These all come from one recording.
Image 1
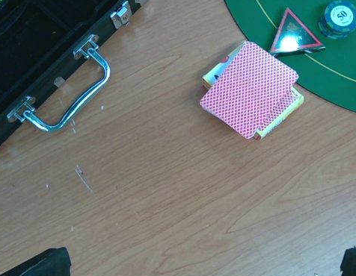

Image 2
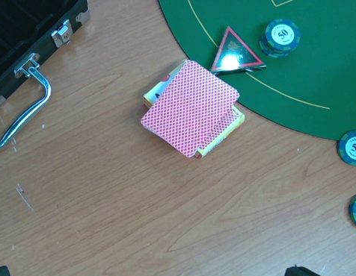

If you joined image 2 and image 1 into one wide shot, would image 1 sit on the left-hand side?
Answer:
yes
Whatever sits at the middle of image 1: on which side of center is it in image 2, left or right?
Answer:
left
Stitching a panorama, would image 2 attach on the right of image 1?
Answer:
yes
